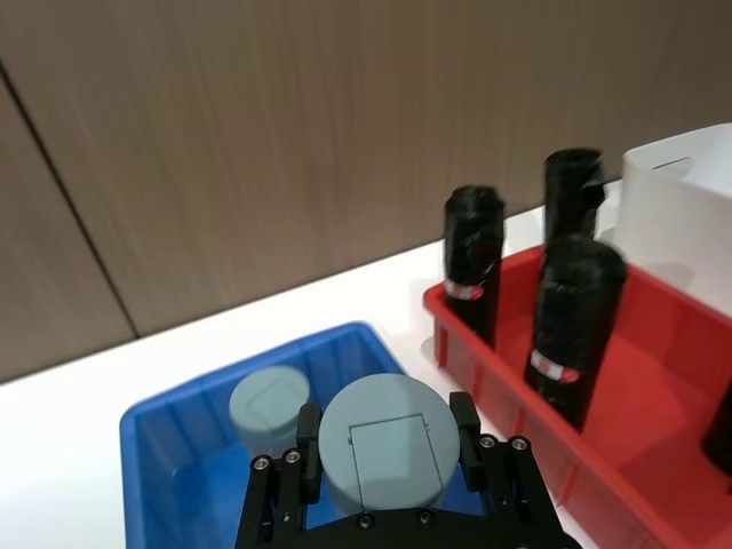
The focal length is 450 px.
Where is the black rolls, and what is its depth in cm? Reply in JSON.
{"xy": [570, 297], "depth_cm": 22.9}
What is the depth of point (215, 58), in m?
0.37
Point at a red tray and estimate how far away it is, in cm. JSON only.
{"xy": [663, 378], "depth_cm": 36.3}
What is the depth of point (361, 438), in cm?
16.1
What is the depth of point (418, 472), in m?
0.15
